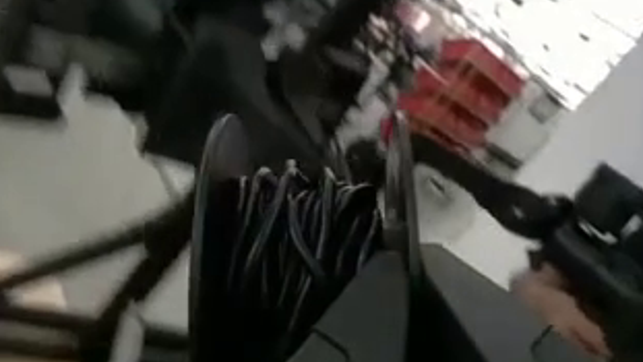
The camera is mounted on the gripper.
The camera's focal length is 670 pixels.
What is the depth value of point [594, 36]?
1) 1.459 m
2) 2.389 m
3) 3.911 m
3
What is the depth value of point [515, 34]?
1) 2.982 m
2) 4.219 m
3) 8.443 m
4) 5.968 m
2
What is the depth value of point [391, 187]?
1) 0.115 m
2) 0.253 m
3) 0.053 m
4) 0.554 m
1
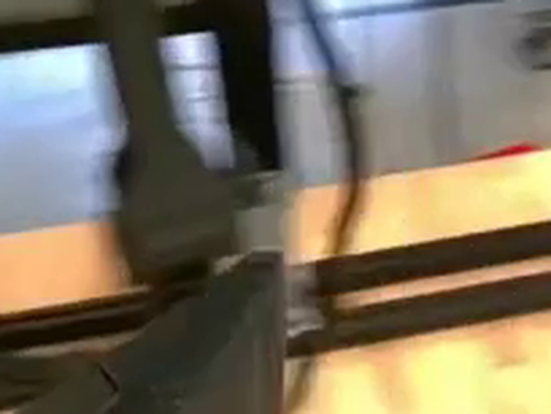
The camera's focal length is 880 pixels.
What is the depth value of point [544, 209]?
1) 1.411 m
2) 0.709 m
2
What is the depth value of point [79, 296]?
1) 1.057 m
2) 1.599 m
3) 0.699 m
3
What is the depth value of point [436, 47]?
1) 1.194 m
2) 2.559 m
2
